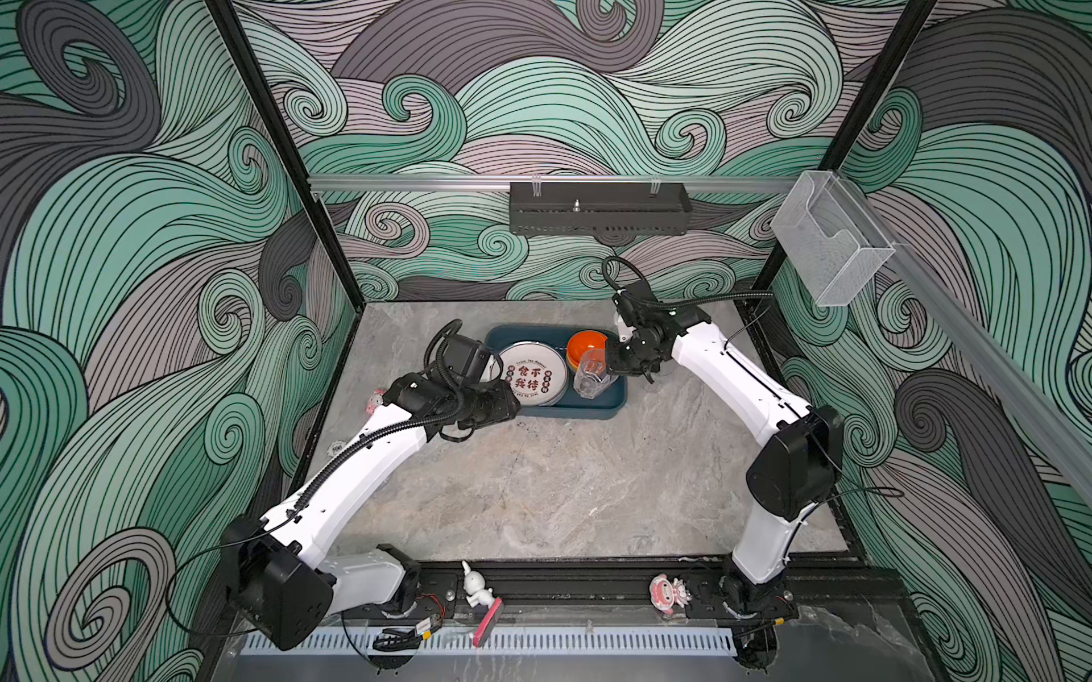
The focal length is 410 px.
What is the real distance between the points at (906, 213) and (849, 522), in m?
0.64
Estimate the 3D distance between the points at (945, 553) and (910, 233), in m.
0.56
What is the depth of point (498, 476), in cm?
91.5
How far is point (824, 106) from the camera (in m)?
0.87
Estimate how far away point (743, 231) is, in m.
1.11
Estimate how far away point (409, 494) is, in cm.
87.6
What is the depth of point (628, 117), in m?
0.89
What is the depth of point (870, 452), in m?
0.85
